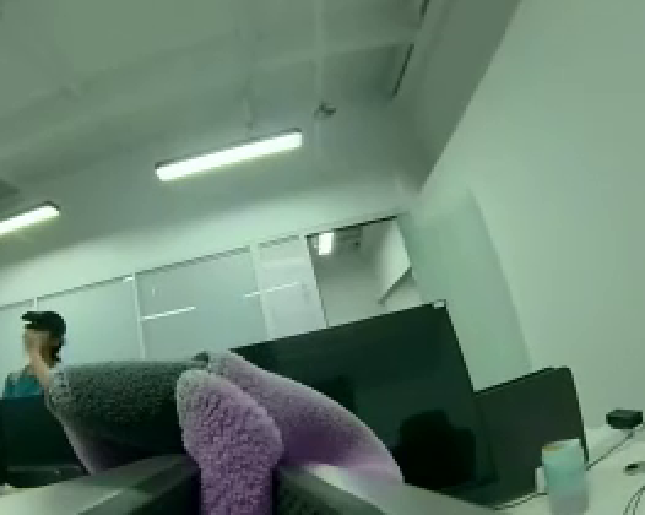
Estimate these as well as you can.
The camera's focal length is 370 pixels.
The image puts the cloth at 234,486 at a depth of 0.09 m.
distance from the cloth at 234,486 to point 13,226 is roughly 4.03 m
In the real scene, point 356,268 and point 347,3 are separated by 2.53 m, point to point.
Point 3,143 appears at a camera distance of 2.60 m.
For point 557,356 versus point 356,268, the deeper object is point 356,268.
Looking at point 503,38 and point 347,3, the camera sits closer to point 503,38.
